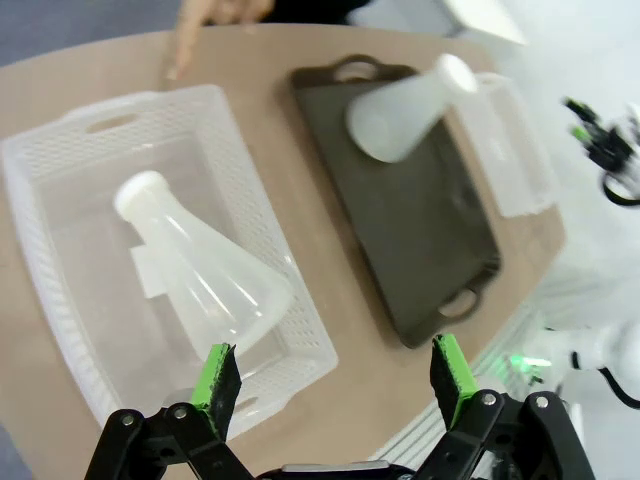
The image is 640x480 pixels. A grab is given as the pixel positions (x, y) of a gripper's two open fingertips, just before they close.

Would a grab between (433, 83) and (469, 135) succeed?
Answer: No

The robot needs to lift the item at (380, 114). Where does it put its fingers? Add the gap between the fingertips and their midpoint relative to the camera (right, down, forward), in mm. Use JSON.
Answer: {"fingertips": [[420, 60], [456, 112]], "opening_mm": 75, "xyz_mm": [141, -188, 385]}

